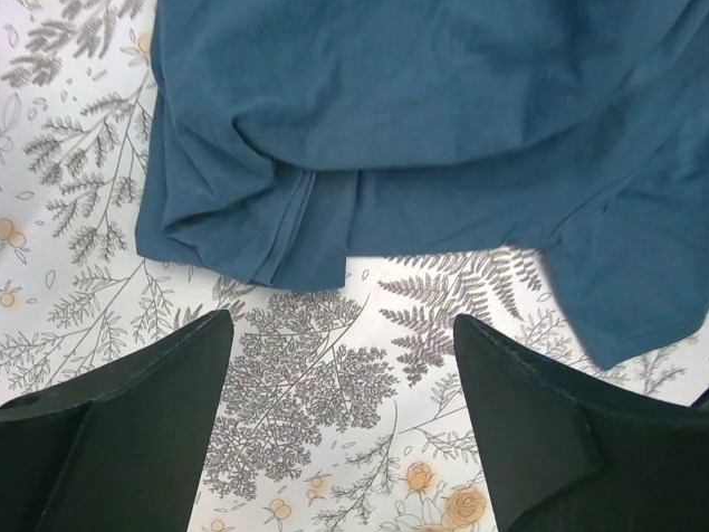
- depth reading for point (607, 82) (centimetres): 21.1
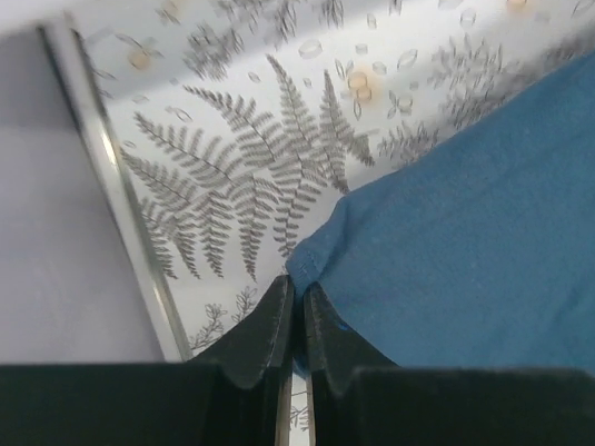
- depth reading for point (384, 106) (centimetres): 20.9
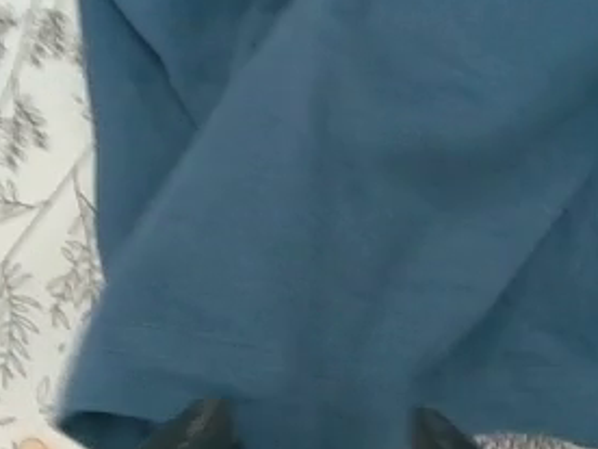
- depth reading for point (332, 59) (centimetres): 18.3
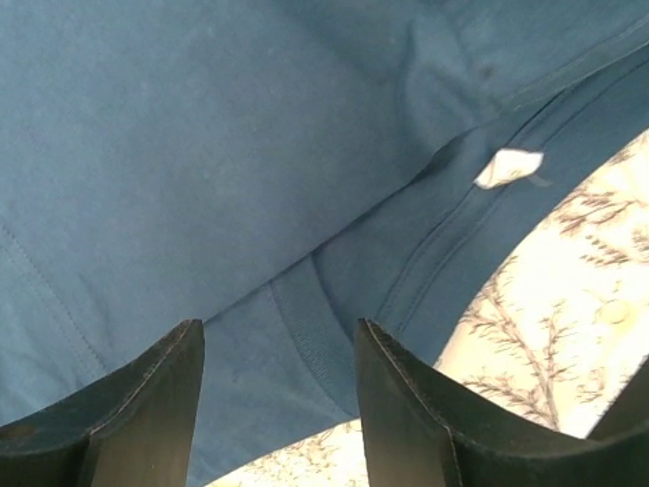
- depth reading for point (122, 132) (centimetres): 19.5
